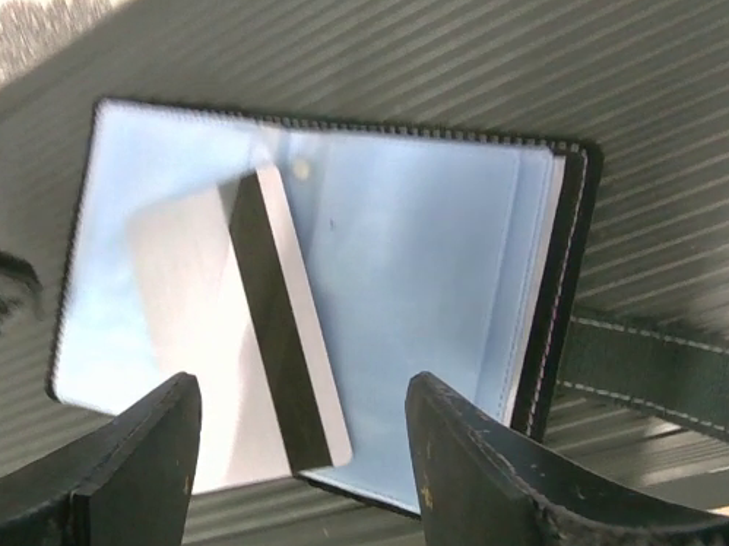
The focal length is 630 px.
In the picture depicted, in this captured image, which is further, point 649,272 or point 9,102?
point 9,102

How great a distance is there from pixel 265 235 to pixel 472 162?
0.060m

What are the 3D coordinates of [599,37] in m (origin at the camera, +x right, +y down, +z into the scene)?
(0.058, -0.058, 0.165)

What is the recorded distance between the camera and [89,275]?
194 millimetres

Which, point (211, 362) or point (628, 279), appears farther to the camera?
point (211, 362)

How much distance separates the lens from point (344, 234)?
172mm

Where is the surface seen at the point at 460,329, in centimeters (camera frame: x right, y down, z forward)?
(2.4, 1.4, 16.2)

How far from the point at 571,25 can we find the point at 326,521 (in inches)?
5.84

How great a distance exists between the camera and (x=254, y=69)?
0.638ft

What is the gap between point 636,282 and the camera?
0.522 ft

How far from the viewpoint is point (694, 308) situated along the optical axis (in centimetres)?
15.5

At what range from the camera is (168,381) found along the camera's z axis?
130 mm

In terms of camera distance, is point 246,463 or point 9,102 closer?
point 246,463

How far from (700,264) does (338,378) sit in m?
0.092

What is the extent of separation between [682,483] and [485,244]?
0.073m

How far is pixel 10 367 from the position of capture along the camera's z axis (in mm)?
217

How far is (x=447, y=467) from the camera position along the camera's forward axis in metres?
0.106

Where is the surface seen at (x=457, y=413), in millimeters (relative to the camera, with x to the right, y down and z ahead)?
(16, 25, 113)

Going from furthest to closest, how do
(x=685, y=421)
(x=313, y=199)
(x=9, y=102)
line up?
(x=9, y=102)
(x=313, y=199)
(x=685, y=421)

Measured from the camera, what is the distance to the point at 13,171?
0.730 feet

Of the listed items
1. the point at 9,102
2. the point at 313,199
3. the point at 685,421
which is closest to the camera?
the point at 685,421

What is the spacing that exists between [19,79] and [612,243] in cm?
20.7

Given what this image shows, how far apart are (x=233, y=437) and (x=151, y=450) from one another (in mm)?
83
